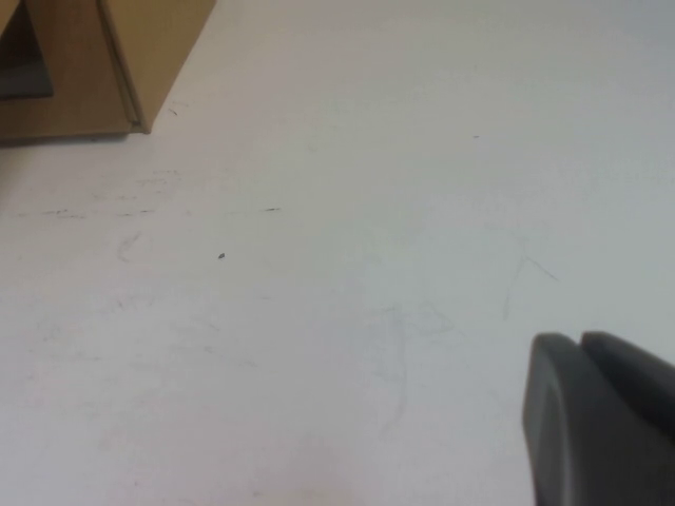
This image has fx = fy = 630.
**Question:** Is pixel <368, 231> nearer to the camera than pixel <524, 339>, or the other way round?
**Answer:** pixel <524, 339>

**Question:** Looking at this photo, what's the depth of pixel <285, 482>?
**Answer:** 25.0 cm

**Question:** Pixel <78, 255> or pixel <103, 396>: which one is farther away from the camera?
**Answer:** pixel <78, 255>

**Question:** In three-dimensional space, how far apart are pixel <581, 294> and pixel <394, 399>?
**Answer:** 11.1 cm

